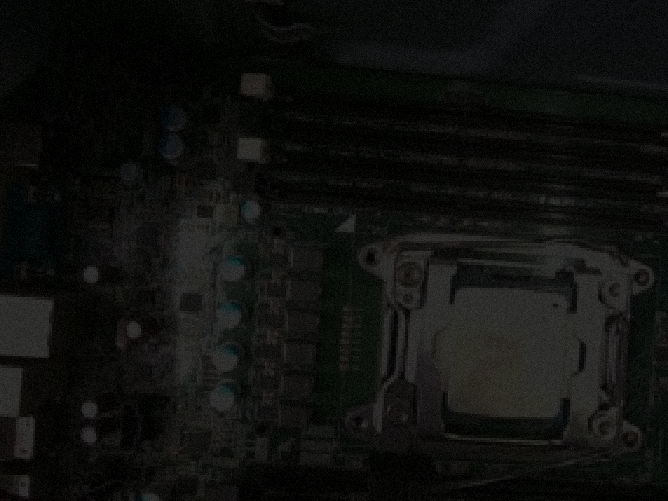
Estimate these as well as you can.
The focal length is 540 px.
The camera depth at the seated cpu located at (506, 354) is 173 mm.
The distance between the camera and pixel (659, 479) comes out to 180 mm.
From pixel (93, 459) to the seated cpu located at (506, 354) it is 141 mm.
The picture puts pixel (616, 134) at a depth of 179 mm.
